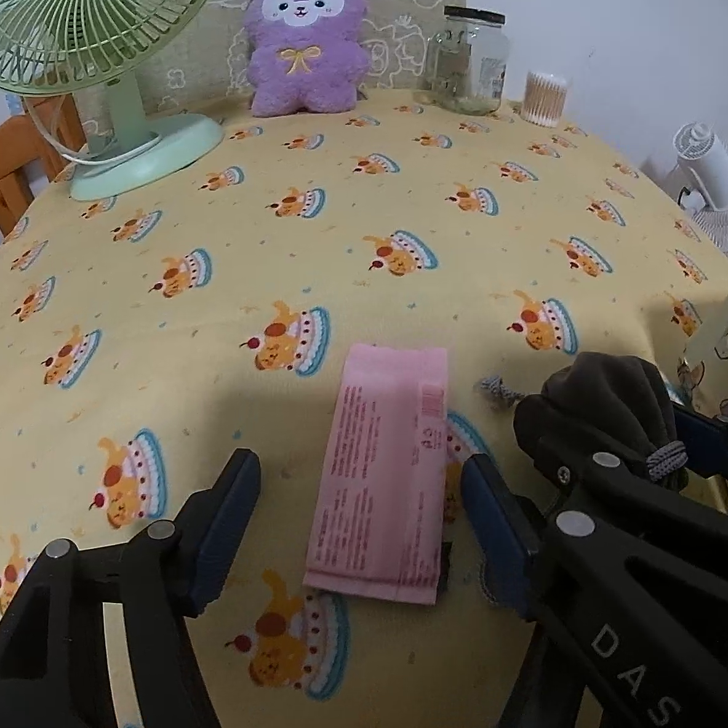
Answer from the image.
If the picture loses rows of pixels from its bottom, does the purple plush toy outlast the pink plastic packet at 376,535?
Yes
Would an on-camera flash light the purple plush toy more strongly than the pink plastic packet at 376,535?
No
